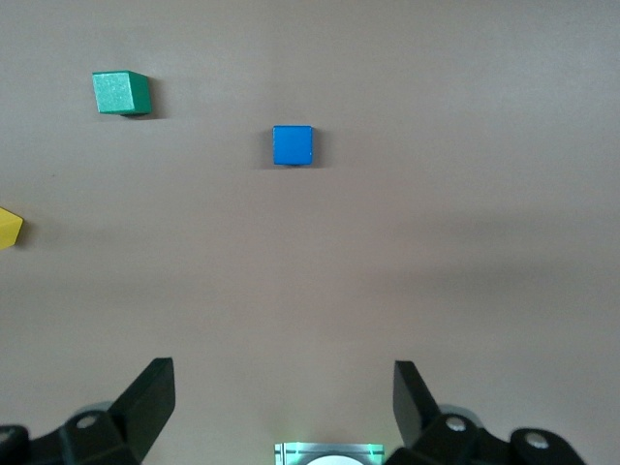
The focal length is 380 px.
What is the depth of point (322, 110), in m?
0.523
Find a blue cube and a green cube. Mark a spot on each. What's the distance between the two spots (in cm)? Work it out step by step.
Blue cube: pixel (292, 139), depth ≈ 49.0 cm
Green cube: pixel (121, 91), depth ≈ 47.7 cm
Gap in the image plane ≈ 22.6 cm
Depth gap = 49.0 - 47.7 = 1.3 cm
Total distance = √(gap in the image plane² + depth gap²) = √(22.6² + 1.3²) = 22.6 cm
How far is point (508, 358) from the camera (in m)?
0.616
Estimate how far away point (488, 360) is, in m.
0.618
